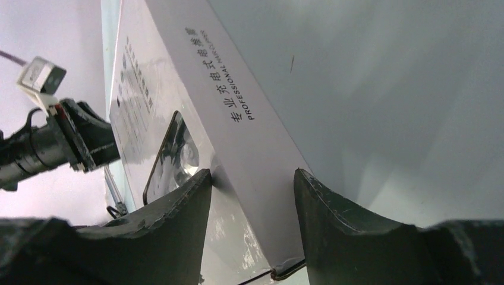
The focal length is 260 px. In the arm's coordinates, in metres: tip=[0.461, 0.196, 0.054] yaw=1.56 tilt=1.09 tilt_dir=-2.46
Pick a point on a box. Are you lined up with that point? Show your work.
Box: at (195, 120)
Where the gripper would land if lowered vertically: (253, 172)
Gap right in the picture ~ -0.029 m
Gap up in the picture ~ 0.031 m
Picture right, in the arm's axes = (cos(yaw), sin(yaw)) = (cos(1.56), sin(1.56)) = (0.011, 1.000)
Picture up, in the arm's axes = (-sin(yaw), cos(yaw)) = (-1.000, 0.011)
Move = gap right * picture right + gap up * picture up = -0.029 * (0.011, 1.000) + 0.031 * (-1.000, 0.011) = (-0.031, -0.029) m
Goal = tip + move = (0.461, 0.196) + (-0.031, -0.029) = (0.430, 0.167) m
Length of the move = sqrt((-0.031)**2 + (-0.029)**2) = 0.042 m
Lined up (within 0.02 m)? 0.042 >= 0.02, so no
